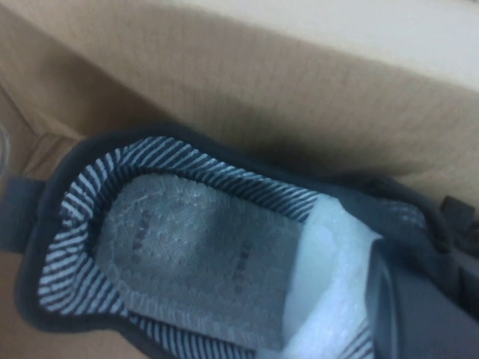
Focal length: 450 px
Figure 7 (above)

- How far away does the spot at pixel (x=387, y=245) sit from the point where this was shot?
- Estimated at 111 mm.
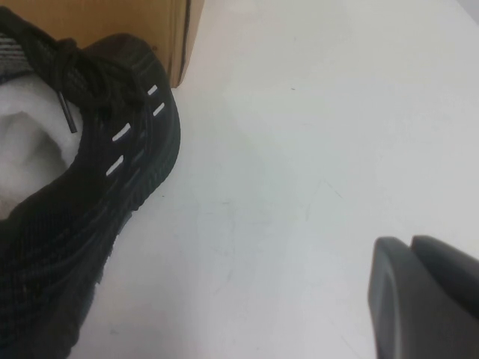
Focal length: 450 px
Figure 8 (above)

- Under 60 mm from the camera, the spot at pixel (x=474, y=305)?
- nope
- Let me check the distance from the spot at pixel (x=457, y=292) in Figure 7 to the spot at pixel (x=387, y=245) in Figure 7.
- 21 mm or so.
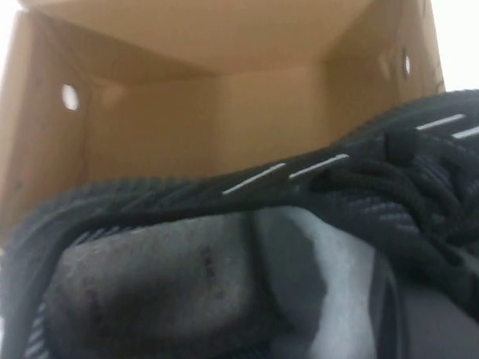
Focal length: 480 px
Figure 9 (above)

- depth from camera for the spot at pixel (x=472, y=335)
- 86 mm.
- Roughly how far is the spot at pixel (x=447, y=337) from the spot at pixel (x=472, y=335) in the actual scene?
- Close to 7 mm.
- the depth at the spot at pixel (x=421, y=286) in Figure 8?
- Close to 94 mm.
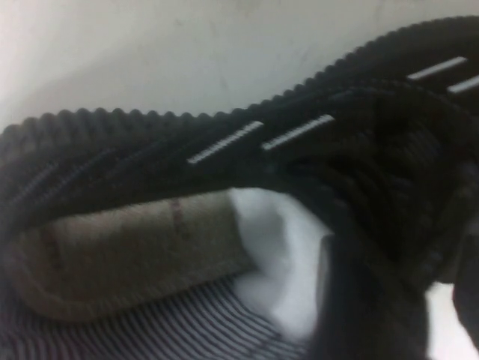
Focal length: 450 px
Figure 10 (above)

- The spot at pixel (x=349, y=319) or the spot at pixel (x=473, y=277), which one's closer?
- the spot at pixel (x=349, y=319)
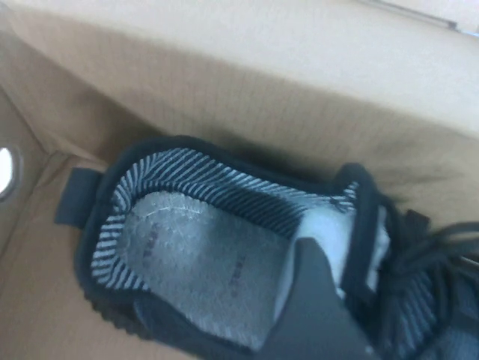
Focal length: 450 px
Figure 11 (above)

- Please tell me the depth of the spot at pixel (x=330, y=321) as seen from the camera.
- 84 mm.
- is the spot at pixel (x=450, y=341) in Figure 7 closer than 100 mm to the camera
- yep
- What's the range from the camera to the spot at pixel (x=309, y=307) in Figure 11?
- About 88 mm from the camera.
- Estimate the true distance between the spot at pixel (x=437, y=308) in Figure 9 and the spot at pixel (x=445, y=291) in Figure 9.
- It's about 7 mm.
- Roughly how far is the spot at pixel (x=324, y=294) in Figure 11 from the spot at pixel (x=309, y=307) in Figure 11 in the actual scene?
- Roughly 5 mm in a straight line.
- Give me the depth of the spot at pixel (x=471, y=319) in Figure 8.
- It's 85 mm away.
